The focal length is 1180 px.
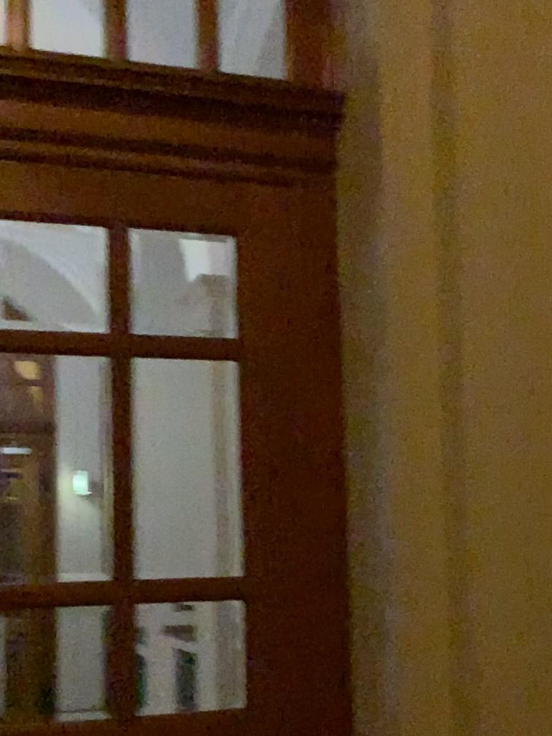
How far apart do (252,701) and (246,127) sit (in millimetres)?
1656

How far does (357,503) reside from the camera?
3.31m

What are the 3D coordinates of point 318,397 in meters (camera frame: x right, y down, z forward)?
(0.12, 0.09, 3.43)

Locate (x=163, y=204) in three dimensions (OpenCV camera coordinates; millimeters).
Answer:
(-320, -467, 3453)

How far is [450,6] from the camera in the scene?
3.28 metres

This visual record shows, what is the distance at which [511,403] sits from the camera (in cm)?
308

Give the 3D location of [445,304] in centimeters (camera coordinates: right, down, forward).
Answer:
(46, -17, 318)

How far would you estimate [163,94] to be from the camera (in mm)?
3424

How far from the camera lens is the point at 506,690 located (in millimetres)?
2960

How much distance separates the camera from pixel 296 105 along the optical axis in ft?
11.5

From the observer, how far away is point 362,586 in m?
3.26

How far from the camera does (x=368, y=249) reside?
10.9ft

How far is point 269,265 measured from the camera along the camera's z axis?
350 centimetres

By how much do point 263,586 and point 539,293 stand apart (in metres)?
1.13
